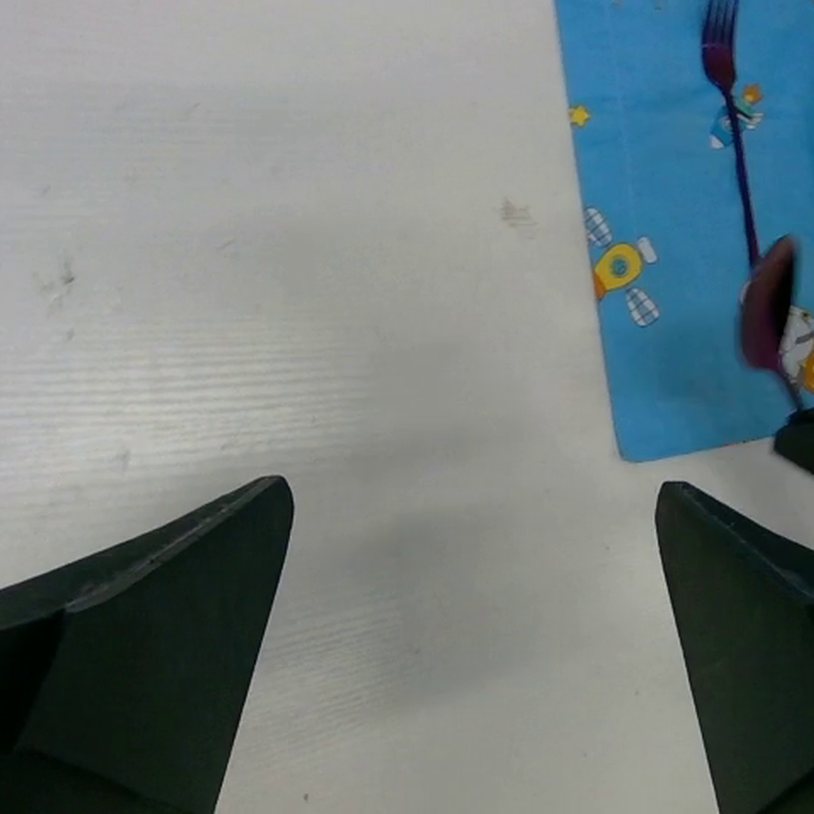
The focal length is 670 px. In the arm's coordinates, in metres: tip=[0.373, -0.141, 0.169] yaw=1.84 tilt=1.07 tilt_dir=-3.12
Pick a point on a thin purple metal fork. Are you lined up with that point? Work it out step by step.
Thin purple metal fork: pixel (735, 119)
Going straight down, the gripper lands at: (345, 497)
Offset right in the picture ≈ 0.208 m
Offset up in the picture ≈ 0.215 m
Picture right, in the arm's axes = (cos(yaw), sin(yaw)) = (cos(1.84), sin(1.84)) = (-0.266, 0.964)
Picture up, in the arm's axes = (-sin(yaw), cos(yaw)) = (-0.964, -0.266)
Move = offset right · picture right + offset up · picture up = 0.208 · (-0.266, 0.964) + 0.215 · (-0.964, -0.266) = (-0.263, 0.143) m
Goal = tip + move = (0.373, -0.141) + (-0.263, 0.143) = (0.110, 0.002) m
Distance to move = √((-0.263)² + 0.143²) = 0.299 m
Lined up (within 0.02 m)? 0.299 ≥ 0.02, so no
